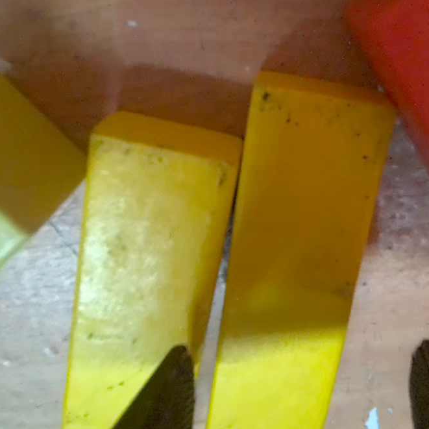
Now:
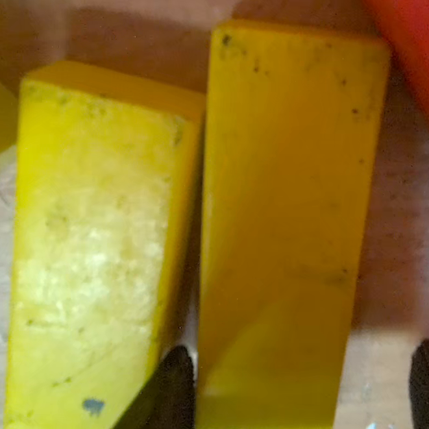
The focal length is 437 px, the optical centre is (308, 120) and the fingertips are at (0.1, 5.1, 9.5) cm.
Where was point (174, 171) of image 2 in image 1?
[218, 205]
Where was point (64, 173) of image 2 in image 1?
[125, 210]
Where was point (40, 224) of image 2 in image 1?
[102, 253]
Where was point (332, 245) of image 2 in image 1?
[339, 263]
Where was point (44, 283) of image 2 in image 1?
[104, 302]
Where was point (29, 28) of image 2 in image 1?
[84, 84]
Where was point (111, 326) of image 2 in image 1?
[160, 336]
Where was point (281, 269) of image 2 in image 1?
[296, 282]
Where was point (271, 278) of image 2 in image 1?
[293, 290]
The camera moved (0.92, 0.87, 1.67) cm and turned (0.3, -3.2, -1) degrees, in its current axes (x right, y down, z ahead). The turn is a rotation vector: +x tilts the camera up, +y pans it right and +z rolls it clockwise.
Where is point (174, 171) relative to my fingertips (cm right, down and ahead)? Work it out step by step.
Same point in image 1: (218, 205)
Lens distortion: small
Without the rotation = (218, 205) rotated by (-0.3, 3.2, 1) degrees = (242, 205)
Shift in x = 242 - 174 = 68 px
Pixels from centre = 242 - 308 = -66 px
Depth = (focal length * move right - pixels from centre * move ahead) / shift = (437 * 0.92 - (-66) * 1.67) / 68 = (402.04 - (-110.22)) / 68 = 512.26 / 68 = 7.5 cm
Right of the camera = (x - centre x) * depth / focal length = (174 - 308) * 7.5 / 437 = -2.3 cm
Down from the camera = (y - centre y) * depth / focal length = (171 - 120) * 7.5 / 437 = 0.9 cm
From the fingertips = (right, down, depth) - fingertips = (-2.3, 0.9, 7.5) - (0.1, 5.1, 9.5) = (-2.4, -4.2, -2.0) cm
Between the fingers? no
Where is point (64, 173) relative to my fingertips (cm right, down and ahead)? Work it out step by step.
Same point in image 1: (125, 210)
Lens distortion: small
Without the rotation = (125, 210) rotated by (-0.3, 3.2, 1) degrees = (151, 207)
Shift in x = 151 - 64 = 87 px
Pixels from centre = 151 - 308 = -157 px
Depth = (focal length * move right - pixels from centre * move ahead) / shift = (437 * 0.92 - (-157) * 1.67) / 87 = (402.04 - (-262.19)) / 87 = 664.23 / 87 = 7.6 cm
Right of the camera = (x - centre x) * depth / focal length = (64 - 308) * 7.6 / 437 = -4.2 cm
Down from the camera = (y - centre y) * depth / focal length = (173 - 120) * 7.6 / 437 = 0.9 cm
From the fingertips = (right, down, depth) - fingertips = (-4.2, 0.9, 7.6) - (0.1, 5.1, 9.5) = (-4.3, -4.2, -1.9) cm
Between the fingers? no
